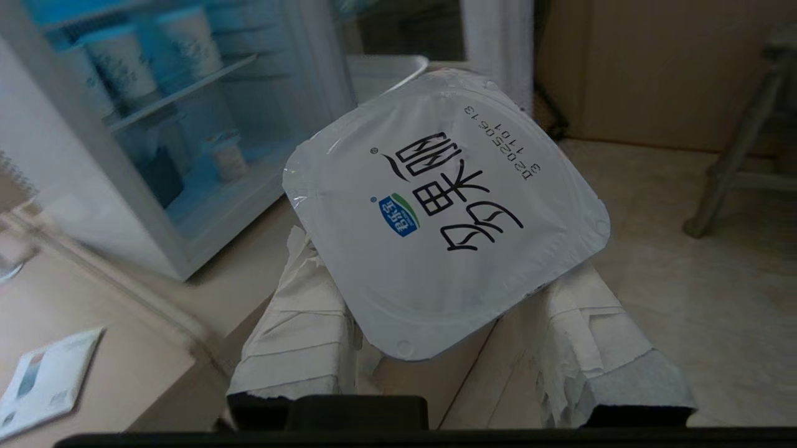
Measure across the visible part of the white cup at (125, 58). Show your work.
True size ≈ 6.4 cm
Opposite edges: (103, 75), (140, 48)
Size in the image = √((140 − 103)² + (75 − 48)²) = 46 px
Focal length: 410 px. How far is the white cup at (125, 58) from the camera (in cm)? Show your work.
Distance from the camera = focal length × true size / size in the image = 410 × 6.4 / 46 = 57.0 cm
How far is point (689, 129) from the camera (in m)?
1.794
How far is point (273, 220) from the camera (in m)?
0.646
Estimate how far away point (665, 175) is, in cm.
180.9
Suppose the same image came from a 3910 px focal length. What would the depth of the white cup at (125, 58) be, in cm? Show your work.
Distance from the camera = focal length × true size / size in the image = 3910 × 6.4 / 46 = 544.0 cm
